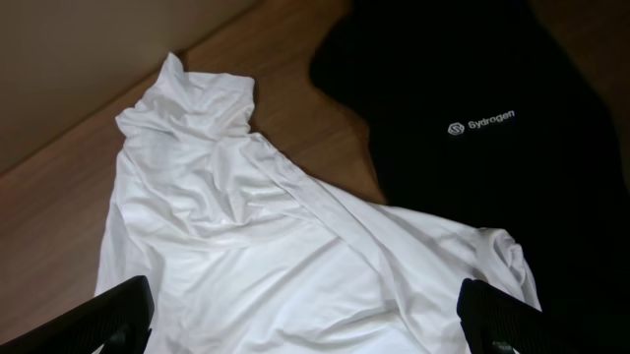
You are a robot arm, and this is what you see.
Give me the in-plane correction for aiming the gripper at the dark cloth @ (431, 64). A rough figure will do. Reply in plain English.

To center the dark cloth on the tool axis, the gripper moves 16 centimeters right and 3 centimeters up.

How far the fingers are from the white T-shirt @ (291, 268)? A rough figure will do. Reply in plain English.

The straight-line distance between the gripper tips and the white T-shirt is 36 centimeters.

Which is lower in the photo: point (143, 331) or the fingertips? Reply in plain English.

In the photo, point (143, 331) appears lower than the fingertips.

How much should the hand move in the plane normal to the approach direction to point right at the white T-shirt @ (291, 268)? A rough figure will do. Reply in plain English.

Aligning the claw with the white T-shirt @ (291, 268) in the gripper's own frame takes 3 centimeters left and 23 centimeters down.

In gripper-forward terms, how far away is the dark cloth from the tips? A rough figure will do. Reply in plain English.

In the pointing direction, the distance still to close between the jaws and the dark cloth is 37 centimeters.

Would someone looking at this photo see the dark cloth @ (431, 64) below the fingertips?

No.

